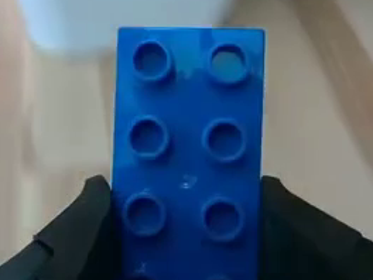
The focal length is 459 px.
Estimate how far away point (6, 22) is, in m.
0.285
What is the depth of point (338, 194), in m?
0.230
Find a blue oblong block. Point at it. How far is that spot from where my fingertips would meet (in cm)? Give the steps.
Where the fingertips would meet: at (179, 205), depth ≈ 11.0 cm
Blue oblong block: at (185, 177), depth ≈ 9.4 cm
Forward = object depth − fingertip depth = 9.4 − 11.0 = -1.6 cm
Right of the fingertips ≈ 0.0 cm
Down from the fingertips ≈ -0.8 cm
Total distance = √(forward² + right² + down²) = √((-1.6)² + 0.0² + (-0.8)²) = 1.8 cm
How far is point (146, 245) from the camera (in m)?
0.093
